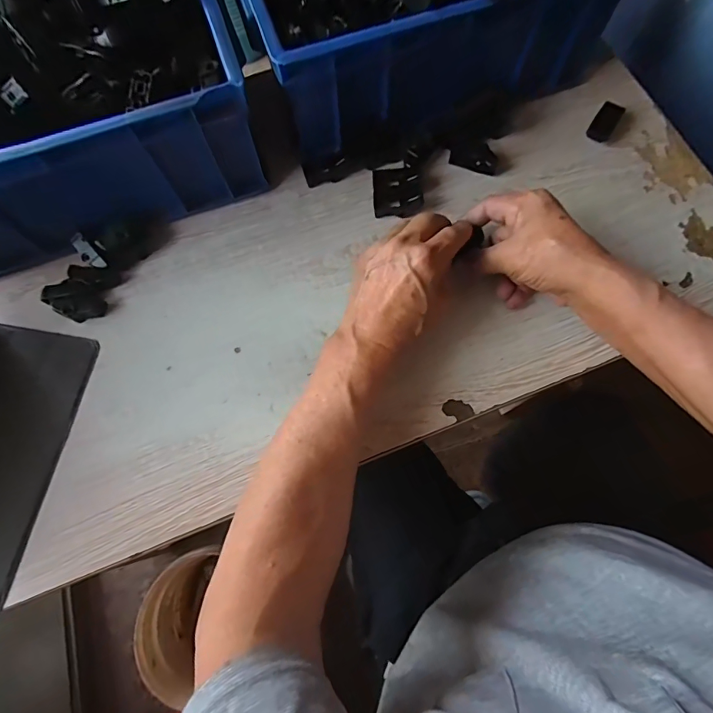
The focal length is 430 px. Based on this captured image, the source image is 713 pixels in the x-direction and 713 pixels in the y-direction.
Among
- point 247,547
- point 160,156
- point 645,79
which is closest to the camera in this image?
point 247,547

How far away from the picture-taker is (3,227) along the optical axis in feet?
1.25

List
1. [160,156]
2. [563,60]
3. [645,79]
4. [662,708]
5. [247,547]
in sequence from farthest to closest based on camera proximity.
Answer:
1. [645,79]
2. [563,60]
3. [160,156]
4. [247,547]
5. [662,708]

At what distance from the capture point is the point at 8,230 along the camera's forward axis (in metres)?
0.39

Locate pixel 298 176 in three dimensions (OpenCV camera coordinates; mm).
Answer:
(-62, -193, 459)

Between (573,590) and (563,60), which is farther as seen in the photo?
(563,60)

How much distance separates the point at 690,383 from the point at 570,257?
12.3 centimetres

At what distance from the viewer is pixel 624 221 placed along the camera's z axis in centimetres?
42.5

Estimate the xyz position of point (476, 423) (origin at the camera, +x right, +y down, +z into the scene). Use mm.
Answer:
(312, 175, 1107)

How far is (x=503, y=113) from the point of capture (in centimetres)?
43.4

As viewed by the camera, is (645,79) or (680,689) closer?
(680,689)

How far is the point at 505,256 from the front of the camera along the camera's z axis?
0.36 metres

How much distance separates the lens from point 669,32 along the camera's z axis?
70.9cm

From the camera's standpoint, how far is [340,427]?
318 mm

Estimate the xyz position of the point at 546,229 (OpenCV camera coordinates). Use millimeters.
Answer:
(153, -102, 343)

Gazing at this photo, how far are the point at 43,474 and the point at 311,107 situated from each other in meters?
0.41

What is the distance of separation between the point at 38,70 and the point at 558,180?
0.48m

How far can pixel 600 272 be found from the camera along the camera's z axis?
1.047ft

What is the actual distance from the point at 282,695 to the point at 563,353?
0.34 m

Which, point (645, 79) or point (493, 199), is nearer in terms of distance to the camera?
point (493, 199)

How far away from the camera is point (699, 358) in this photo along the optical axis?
29.4 cm

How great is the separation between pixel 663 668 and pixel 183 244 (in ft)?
1.61

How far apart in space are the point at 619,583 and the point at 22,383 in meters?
0.53
